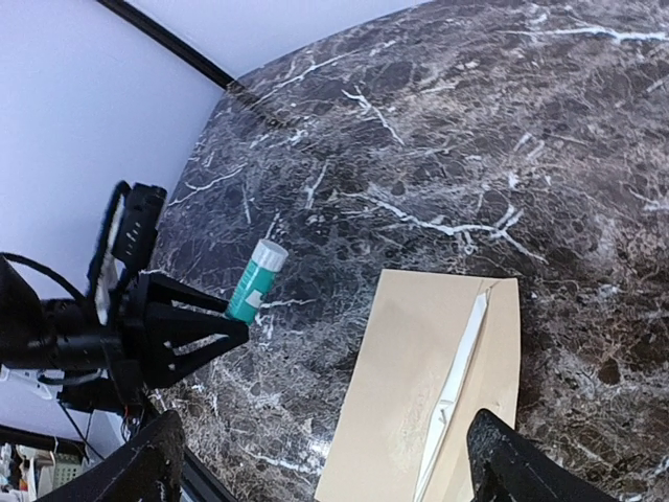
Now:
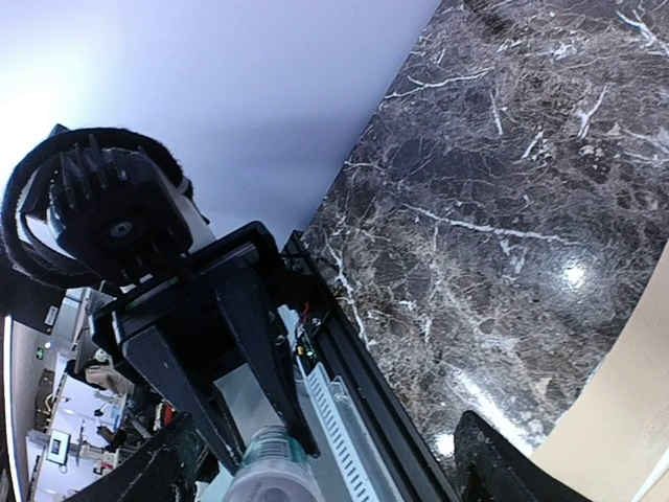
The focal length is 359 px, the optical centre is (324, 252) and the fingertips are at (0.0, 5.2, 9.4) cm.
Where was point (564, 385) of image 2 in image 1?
[324, 420]
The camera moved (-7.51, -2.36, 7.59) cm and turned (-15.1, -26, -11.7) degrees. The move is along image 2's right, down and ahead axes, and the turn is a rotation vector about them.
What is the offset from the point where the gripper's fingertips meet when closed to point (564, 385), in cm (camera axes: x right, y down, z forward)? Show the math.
Match in image 1: (324, 420)
Lens distortion: too large to triangulate
Estimated depth ≈ 22.7 cm
Right of the camera ≈ 19.0 cm
Down from the camera ≈ 10.6 cm
Offset = (right, down, depth) − fingertips = (19.0, 10.6, 22.7) − (0.0, 5.2, 9.4) = (19.0, 5.4, 13.3) cm
If I closed now, would that point be between the fingertips? no
